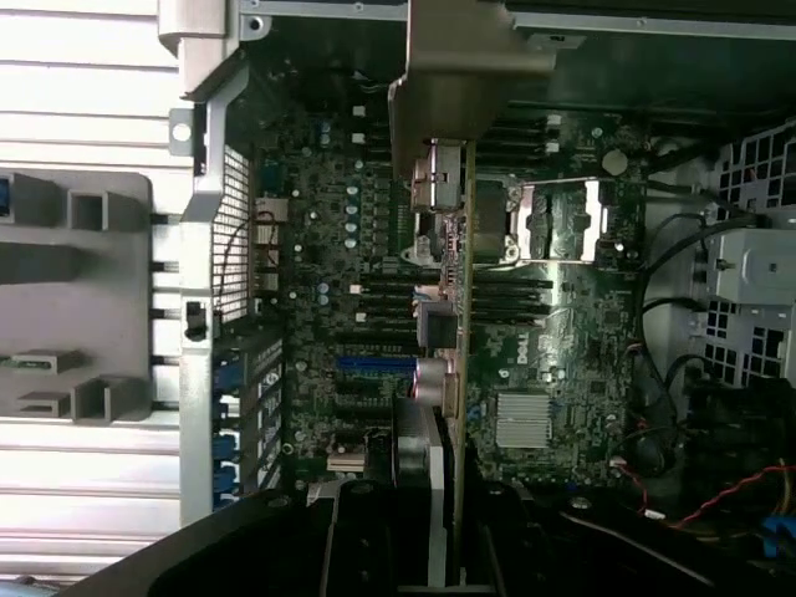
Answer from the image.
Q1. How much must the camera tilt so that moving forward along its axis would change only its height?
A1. 4°

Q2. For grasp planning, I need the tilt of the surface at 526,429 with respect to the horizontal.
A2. 2°

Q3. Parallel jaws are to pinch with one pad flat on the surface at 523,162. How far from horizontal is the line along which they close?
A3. 87°

